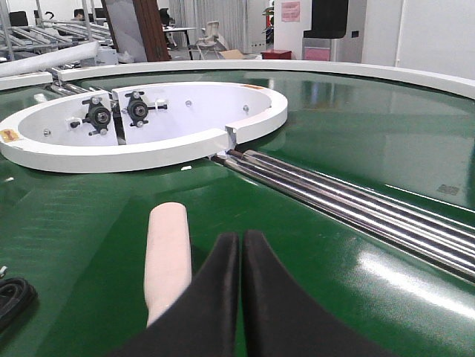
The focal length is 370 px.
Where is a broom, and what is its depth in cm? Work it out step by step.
Location: (167, 252)
Opposite edges: (145, 264), (191, 264)
Apparent size = 191 - 145 = 46 px
Real size ~ 4.0 cm
Distance = focal length * real size / apparent size = 370 * 4.0 / 46 = 32.2 cm
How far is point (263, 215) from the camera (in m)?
0.470
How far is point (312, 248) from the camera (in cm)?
40.2
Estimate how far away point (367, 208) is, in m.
0.478
